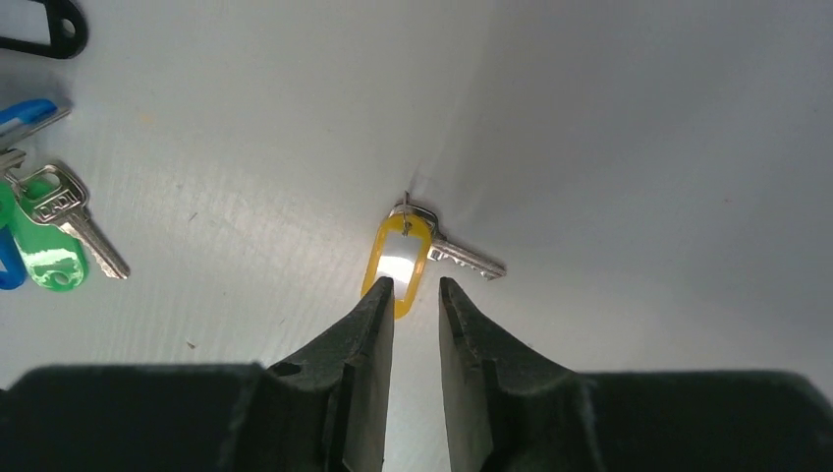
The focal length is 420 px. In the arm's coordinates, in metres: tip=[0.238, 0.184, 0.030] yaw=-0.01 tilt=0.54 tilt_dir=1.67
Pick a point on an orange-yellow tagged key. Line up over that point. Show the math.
Orange-yellow tagged key: at (400, 246)
Spot straight below the gripper: (418, 262)
Gap right in the image ≈ -0.007 m
Gap up in the image ≈ 0.007 m
Image right, in the arm's axes = (cos(yaw), sin(yaw)) = (cos(-0.01), sin(-0.01)) = (1.000, -0.010)
Image up, in the arm's axes = (-sin(yaw), cos(yaw)) = (0.010, 1.000)
Move = gap right × image right + gap up × image up = -0.007 × (1.000, -0.010) + 0.007 × (0.010, 1.000) = (-0.007, 0.007) m
Target = tip + move = (0.238, 0.184) + (-0.007, 0.007) = (0.231, 0.191) m
Distance to move = √((-0.007)² + 0.007²) = 0.010 m
Lined up to begin with (within 0.02 m)? 0.010 < 0.02, so yes
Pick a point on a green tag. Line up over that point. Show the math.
Green tag: at (50, 248)
Spot straight below the gripper: (418, 262)
Gap right in the image ≈ -0.155 m
Gap up in the image ≈ 0.002 m
Image right, in the arm's axes = (cos(yaw), sin(yaw)) = (cos(-0.01), sin(-0.01)) = (1.000, -0.010)
Image up, in the arm's axes = (-sin(yaw), cos(yaw)) = (0.010, 1.000)
Move = gap right × image right + gap up × image up = -0.155 × (1.000, -0.010) + 0.002 × (0.010, 1.000) = (-0.155, 0.004) m
Target = tip + move = (0.238, 0.184) + (-0.155, 0.004) = (0.083, 0.188) m
Distance to move = √((-0.155)² + 0.004²) = 0.155 m
Lined up to begin with (within 0.02 m)? 0.155 ≥ 0.02, so no
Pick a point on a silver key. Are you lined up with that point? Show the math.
Silver key: at (56, 210)
Spot straight below the gripper: (418, 262)
Gap right in the image ≈ -0.147 m
Gap up in the image ≈ 0.020 m
Image right, in the arm's axes = (cos(yaw), sin(yaw)) = (cos(-0.01), sin(-0.01)) = (1.000, -0.010)
Image up, in the arm's axes = (-sin(yaw), cos(yaw)) = (0.010, 1.000)
Move = gap right × image right + gap up × image up = -0.147 × (1.000, -0.010) + 0.020 × (0.010, 1.000) = (-0.147, 0.021) m
Target = tip + move = (0.238, 0.184) + (-0.147, 0.021) = (0.091, 0.205) m
Distance to move = √((-0.147)² + 0.021²) = 0.148 m
Lined up (within 0.02 m)? 0.148 ≥ 0.02, so no
